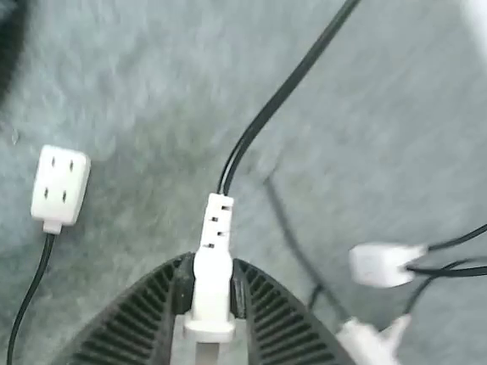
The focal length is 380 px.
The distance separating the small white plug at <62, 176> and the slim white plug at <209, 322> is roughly 19.9 cm.
